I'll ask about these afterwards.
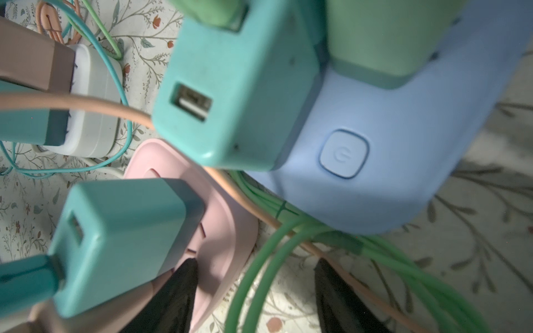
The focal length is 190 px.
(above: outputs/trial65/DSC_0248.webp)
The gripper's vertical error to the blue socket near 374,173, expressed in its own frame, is 5.5 cm up.
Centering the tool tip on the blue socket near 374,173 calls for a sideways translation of 4.2 cm to the right.
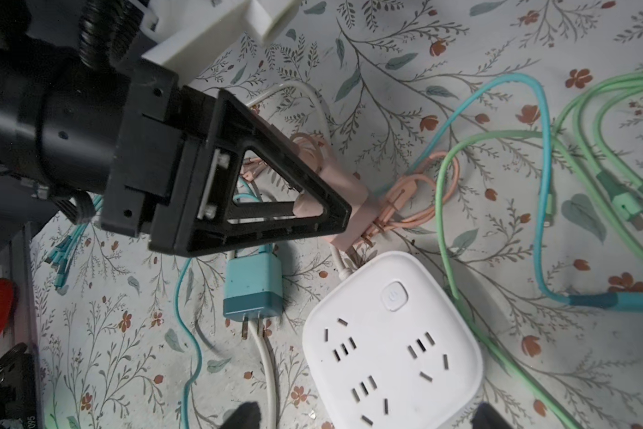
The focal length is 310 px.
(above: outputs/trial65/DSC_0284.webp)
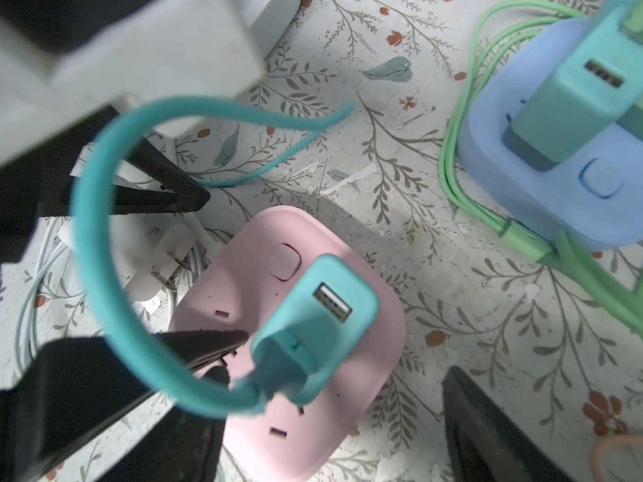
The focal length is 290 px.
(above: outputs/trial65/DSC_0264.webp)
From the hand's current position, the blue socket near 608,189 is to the right.
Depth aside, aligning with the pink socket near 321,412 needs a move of 0.5 cm to the left and 3.8 cm down.
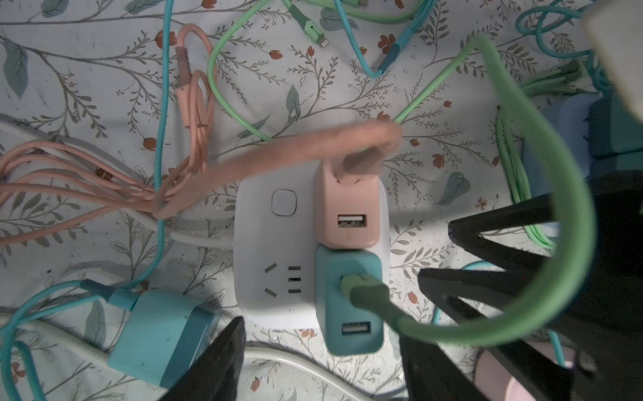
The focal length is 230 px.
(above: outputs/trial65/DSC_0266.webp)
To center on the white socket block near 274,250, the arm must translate left.
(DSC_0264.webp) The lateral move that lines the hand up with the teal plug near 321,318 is 0.4 cm to the left.
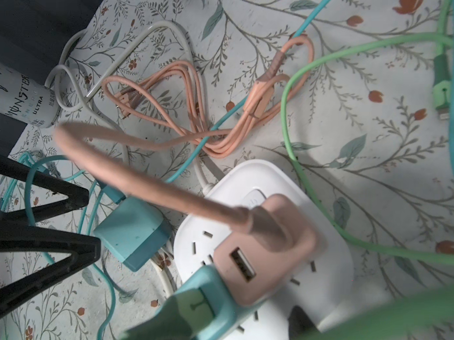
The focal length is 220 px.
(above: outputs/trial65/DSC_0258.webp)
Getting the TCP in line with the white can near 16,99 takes 27.9 cm to the left and 5.9 cm up.
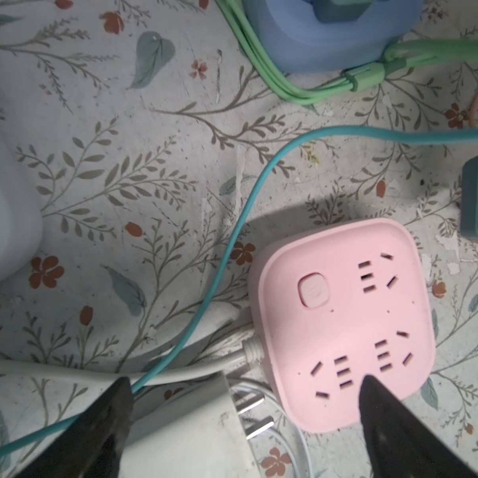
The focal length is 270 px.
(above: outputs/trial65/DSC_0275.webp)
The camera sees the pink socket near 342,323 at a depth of 14.2 cm.
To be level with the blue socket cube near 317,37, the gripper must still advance 10.5 cm.
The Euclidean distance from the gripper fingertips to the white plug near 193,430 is 5.3 cm.
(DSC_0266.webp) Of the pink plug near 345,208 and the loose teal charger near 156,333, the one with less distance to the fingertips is the pink plug.
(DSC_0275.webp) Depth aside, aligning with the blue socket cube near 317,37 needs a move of 4.0 cm to the right and 11.2 cm up.
